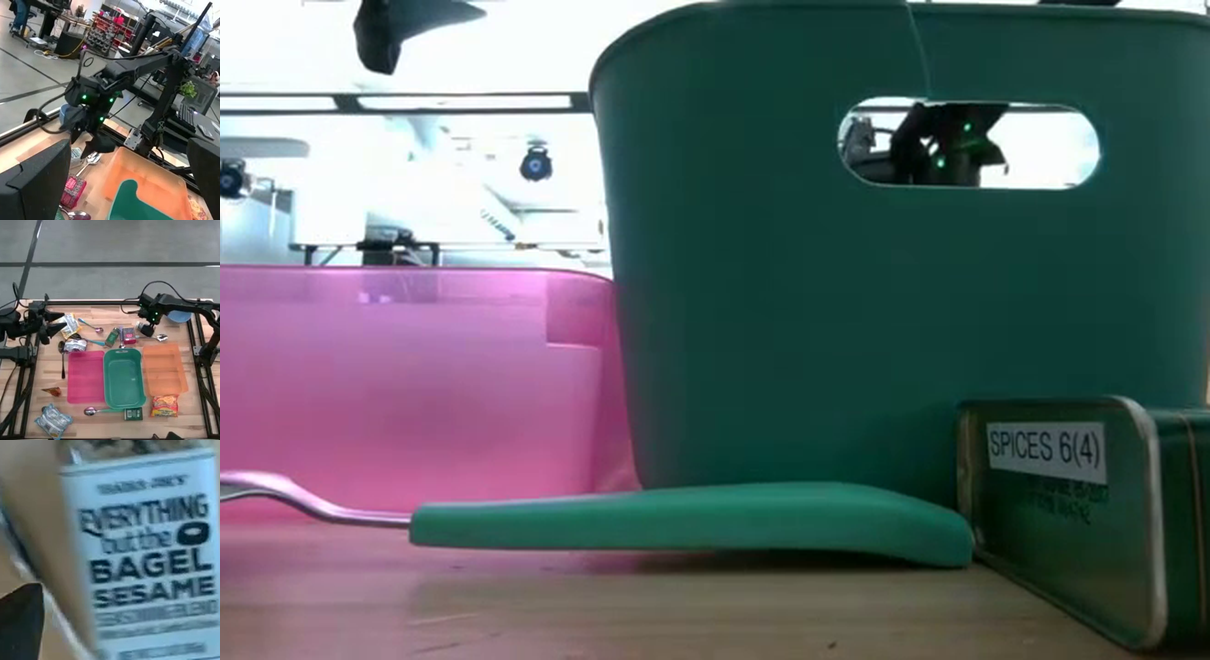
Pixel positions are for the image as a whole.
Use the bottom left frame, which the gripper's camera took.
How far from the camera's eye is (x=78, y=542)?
0.11 m

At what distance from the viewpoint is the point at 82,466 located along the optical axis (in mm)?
105

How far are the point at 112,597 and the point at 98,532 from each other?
1.9 centimetres

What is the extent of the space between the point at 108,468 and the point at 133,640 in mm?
50

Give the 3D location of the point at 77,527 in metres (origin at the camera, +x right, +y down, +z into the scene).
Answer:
(-0.009, -0.006, 0.110)

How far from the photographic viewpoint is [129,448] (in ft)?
0.34

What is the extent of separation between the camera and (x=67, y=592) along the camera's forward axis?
163mm

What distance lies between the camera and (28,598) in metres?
0.10

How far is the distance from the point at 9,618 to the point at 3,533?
77 millimetres

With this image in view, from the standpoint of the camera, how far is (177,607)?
116mm

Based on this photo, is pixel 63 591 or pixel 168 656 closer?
pixel 168 656

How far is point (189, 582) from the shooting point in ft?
0.37

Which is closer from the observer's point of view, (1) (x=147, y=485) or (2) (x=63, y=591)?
(1) (x=147, y=485)

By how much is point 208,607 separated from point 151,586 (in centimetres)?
1.8

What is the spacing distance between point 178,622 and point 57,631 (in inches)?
2.62

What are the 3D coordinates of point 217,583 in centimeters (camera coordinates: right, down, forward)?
(3.1, 0.9, 11.4)

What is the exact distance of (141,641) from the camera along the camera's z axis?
119 mm

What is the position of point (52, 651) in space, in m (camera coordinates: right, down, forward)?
(-0.024, 0.042, 0.171)

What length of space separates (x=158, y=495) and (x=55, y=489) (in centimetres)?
5.6

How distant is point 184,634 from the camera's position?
0.12 m
